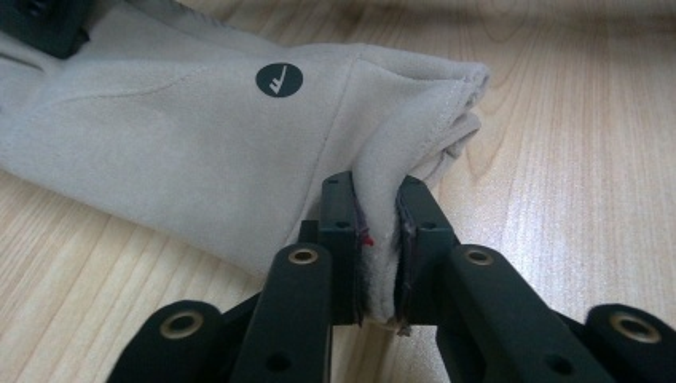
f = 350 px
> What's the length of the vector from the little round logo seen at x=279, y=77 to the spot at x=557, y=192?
Somewhere around 0.111 metres.
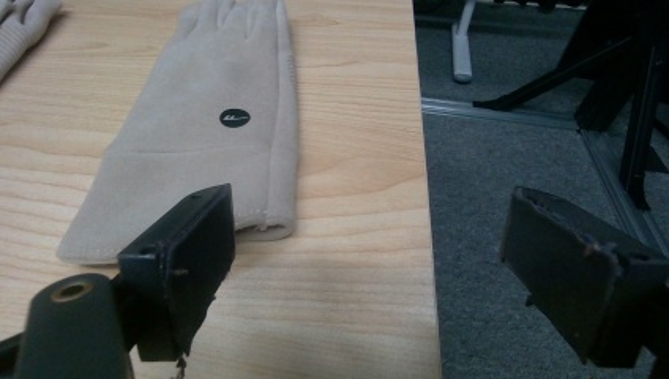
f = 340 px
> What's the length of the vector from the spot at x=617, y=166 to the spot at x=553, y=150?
Somewhere around 0.190 metres.
